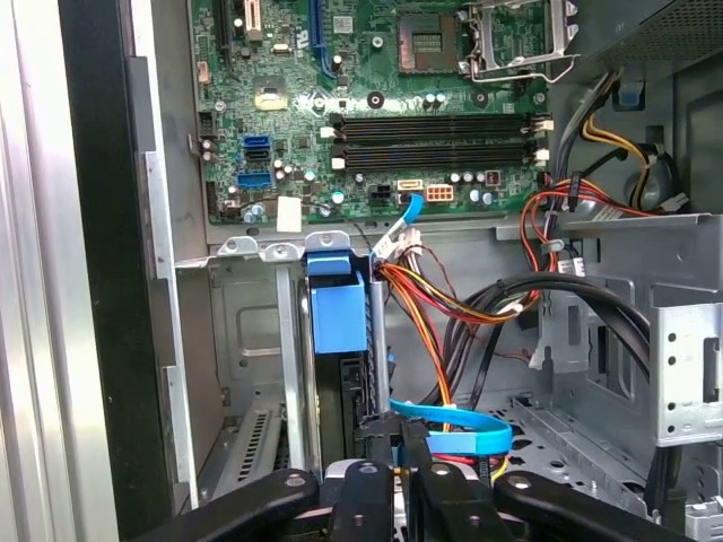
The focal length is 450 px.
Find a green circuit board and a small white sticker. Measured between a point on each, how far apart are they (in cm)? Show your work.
Green circuit board: at (264, 85), depth ≈ 30.8 cm
Small white sticker: at (342, 22), depth ≈ 31.1 cm
Offset in the image plane ≈ 7.1 cm
Depth offset = 31.1 - 30.8 = 0.3 cm
Straight-line distance = √(offset in the image plane² + depth offset²) = √(7.1² + 0.3²) = 7.1 cm
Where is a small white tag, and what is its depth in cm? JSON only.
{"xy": [289, 206], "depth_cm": 26.5}
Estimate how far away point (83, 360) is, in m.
0.325
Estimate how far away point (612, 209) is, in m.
0.302
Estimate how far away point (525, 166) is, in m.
0.331
